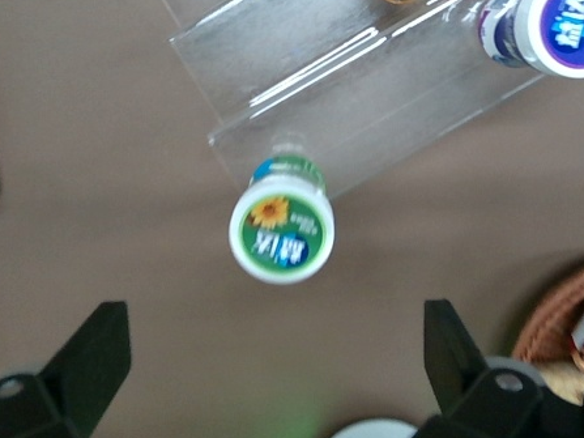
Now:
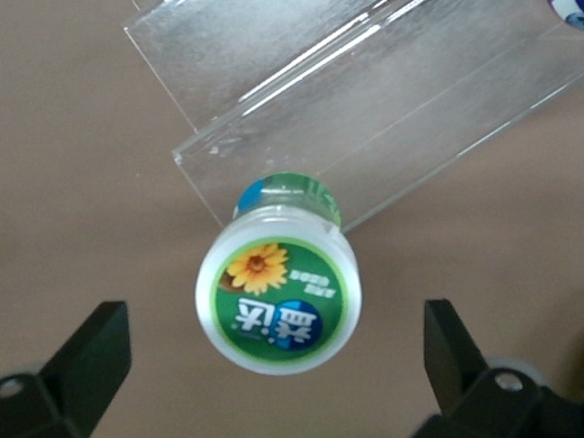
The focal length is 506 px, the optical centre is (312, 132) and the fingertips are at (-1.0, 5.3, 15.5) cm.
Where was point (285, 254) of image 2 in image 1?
[287, 205]
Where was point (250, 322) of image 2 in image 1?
[262, 247]
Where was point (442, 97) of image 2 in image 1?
[404, 108]
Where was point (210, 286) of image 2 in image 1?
[239, 223]
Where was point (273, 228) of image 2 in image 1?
[281, 187]
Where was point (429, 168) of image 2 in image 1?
[392, 157]
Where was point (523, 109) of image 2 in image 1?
[460, 119]
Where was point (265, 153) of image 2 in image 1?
[273, 141]
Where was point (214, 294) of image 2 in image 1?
[241, 228]
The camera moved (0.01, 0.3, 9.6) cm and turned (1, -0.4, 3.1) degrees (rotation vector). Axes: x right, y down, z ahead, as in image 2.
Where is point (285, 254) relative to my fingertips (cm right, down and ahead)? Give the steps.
In image 1: (287, 205)
Lens distortion: small
Corrected for the turn = (287, 205) rotated by (-1, 0.4, -3.1) degrees = (295, 215)
Disparity in y = 215 - 254 = -39 px
Pixels from centre = 215 - 132 = 83 px
Depth = (focal length · move down - pixels from centre · move ahead) / disparity = (506 · 0.3 - 83 · 9.6) / (-39) = (151.8 - 796.8) / (-39) = -645 / (-39) = 16.5 cm
Right of the camera = (x - centre x) · depth / focal length = (285 - 312) · 16.5 / 506 = -0.9 cm
Down from the camera = (y - centre y) · depth / focal length = (254 - 132) · 16.5 / 506 = 4.0 cm
From the fingertips = (right, down, depth) - fingertips = (-0.9, 4.0, 16.5) - (-1.0, 5.3, 15.5) = (0.1, -1.3, 1.0) cm
Between the fingers? maybe
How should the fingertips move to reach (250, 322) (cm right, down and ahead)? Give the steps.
In image 1: (262, 247)
Lens distortion: small
Corrected for the turn = (262, 247) rotated by (-1, 0.4, -3.1) degrees = (272, 259)
Disparity in y = 259 - 322 = -63 px
Pixels from centre = 259 - 132 = 127 px
Depth = (focal length · move down - pixels from centre · move ahead) / disparity = (506 · 0.3 - 127 · 9.6) / (-63) = (151.8 - 1219.2) / (-63) = -1067.4 / (-63) = 16.9 cm
Right of the camera = (x - centre x) · depth / focal length = (250 - 312) · 16.9 / 506 = -2.1 cm
Down from the camera = (y - centre y) · depth / focal length = (322 - 132) · 16.9 / 506 = 6.3 cm
From the fingertips = (right, down, depth) - fingertips = (-2.1, 6.3, 16.9) - (-1.0, 5.3, 15.5) = (-1.1, 1.0, 1.4) cm
Between the fingers? maybe
